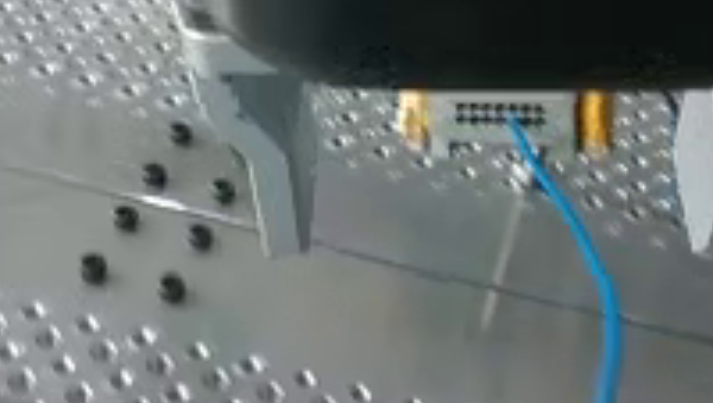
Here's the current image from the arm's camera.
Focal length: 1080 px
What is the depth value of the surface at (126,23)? Around 55.0 centimeters.
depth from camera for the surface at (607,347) Around 41.4 centimeters.
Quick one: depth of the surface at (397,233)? Around 45.6 centimeters.
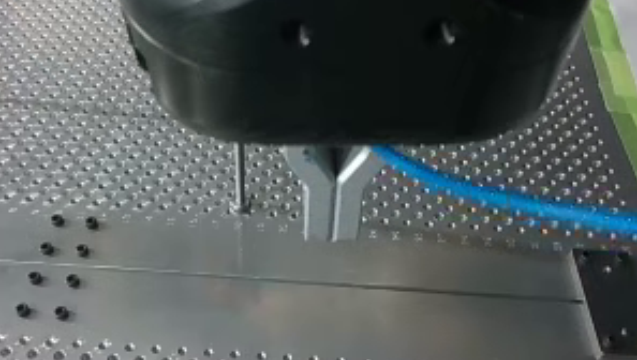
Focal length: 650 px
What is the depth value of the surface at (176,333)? Around 49.8 centimeters.
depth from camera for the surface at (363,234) Around 57.8 centimeters.
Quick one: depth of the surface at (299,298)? Around 52.8 centimeters.
